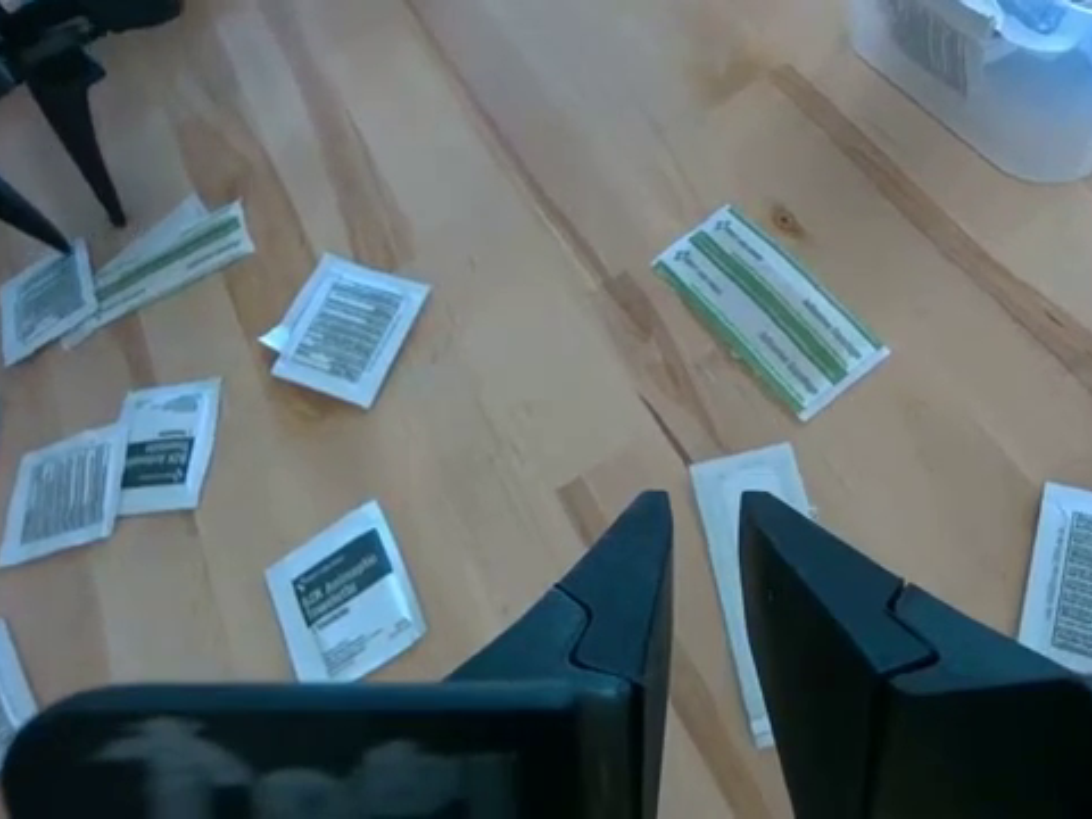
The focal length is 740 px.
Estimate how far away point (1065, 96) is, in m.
0.222
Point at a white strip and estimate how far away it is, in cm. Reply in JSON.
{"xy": [760, 469], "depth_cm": 24.8}
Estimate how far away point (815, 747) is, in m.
0.077
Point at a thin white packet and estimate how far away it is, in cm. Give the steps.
Position in the image: (342, 592)
Edges: (281, 623), (406, 573)
Size in pixels = sqrt((406 - 281)^2 + (623 - 573)^2) = 135 px
Physical size ≈ 5.0 cm
Distance from the camera = focal length * physical size / size in pixels = 740 * 5.0 / 135 = 27.4 cm
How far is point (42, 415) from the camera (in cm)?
32.6
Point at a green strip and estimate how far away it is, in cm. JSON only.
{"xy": [826, 362], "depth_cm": 25.8}
